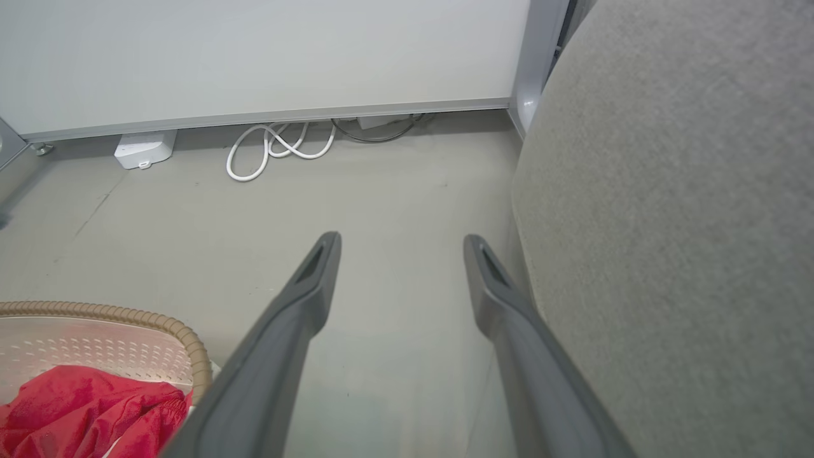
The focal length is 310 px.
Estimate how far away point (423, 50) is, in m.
0.457
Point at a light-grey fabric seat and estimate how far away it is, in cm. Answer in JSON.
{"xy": [662, 193], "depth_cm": 12.3}
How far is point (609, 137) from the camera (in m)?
0.158
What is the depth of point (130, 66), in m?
0.458
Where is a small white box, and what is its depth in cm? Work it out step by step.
Pixel: (145, 148)
Endpoints: (114, 153), (172, 148)
Apparent span = √((172 - 114)² + (153 - 148)²) = 58 px
Physical span ≈ 10.3 cm
Distance = focal length × physical span / apparent span = 310 × 10.3 / 58 = 55.1 cm
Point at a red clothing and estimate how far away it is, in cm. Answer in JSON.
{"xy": [80, 408], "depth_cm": 23.7}
